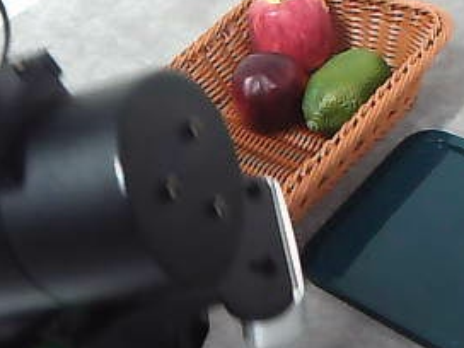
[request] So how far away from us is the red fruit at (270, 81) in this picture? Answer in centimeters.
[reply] 58.0
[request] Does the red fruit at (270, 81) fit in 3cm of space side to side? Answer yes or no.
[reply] No
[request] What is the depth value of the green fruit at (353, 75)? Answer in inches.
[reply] 22.3
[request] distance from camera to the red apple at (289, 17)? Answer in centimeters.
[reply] 61.5
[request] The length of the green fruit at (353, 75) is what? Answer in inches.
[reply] 2.9
